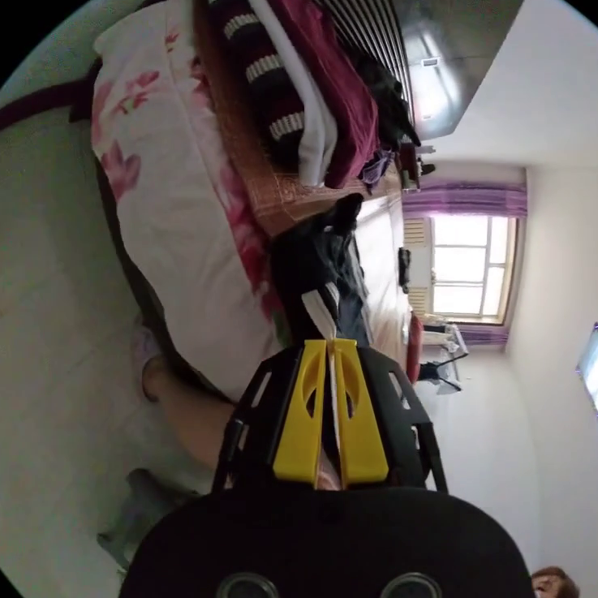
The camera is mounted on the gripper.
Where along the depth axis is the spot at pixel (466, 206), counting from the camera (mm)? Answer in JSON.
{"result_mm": 4701}
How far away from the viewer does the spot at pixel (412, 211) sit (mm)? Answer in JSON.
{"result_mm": 5562}
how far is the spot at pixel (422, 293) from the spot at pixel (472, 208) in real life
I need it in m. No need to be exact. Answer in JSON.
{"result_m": 3.01}
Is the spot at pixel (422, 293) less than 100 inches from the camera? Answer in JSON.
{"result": false}
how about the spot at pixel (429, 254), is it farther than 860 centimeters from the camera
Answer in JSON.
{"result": false}
